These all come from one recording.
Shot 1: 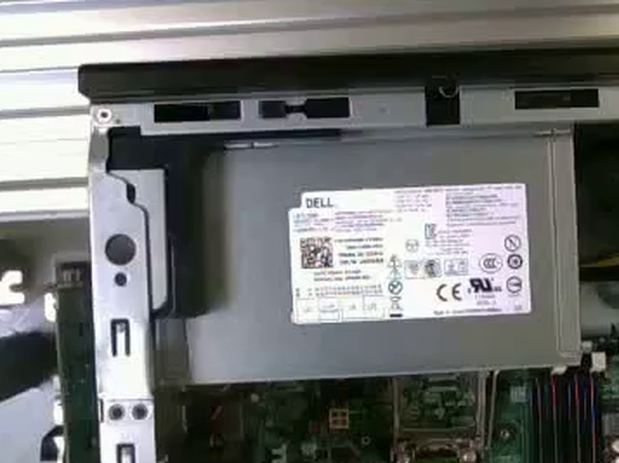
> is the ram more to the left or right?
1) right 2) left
1
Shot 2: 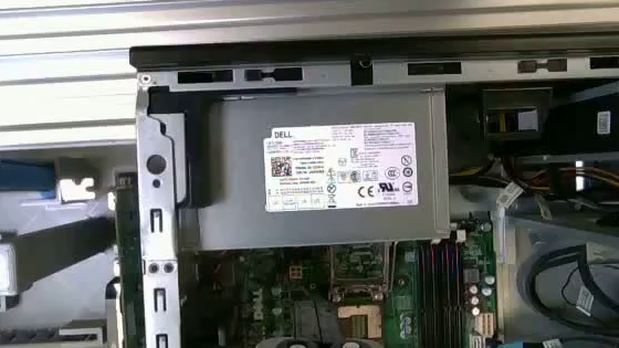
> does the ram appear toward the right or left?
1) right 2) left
1
